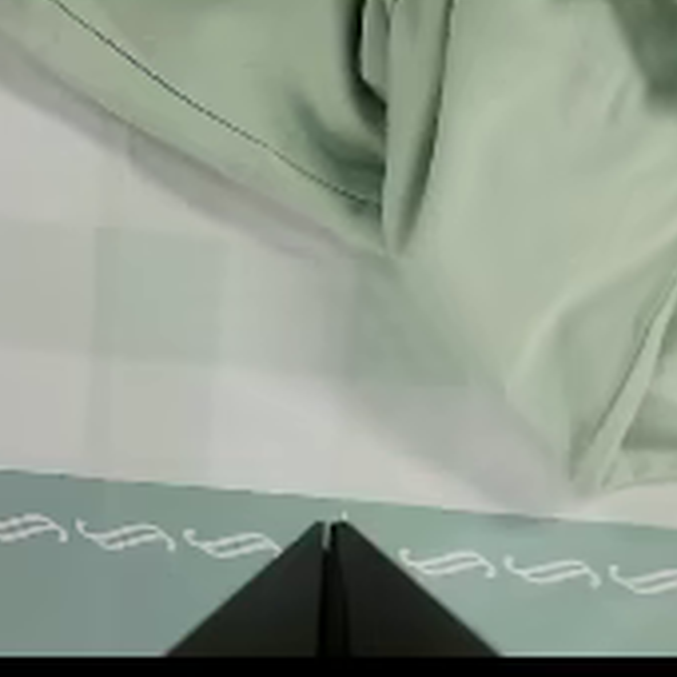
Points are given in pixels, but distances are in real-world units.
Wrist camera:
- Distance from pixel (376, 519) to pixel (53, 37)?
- 18.6cm
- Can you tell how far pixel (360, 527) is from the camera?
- 31.5cm
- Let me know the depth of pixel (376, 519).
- 31.5cm
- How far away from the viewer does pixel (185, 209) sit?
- 29.0cm
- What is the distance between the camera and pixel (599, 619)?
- 32.6cm
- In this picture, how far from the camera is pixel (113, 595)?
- 31.5cm
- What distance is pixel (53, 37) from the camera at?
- 27.6cm
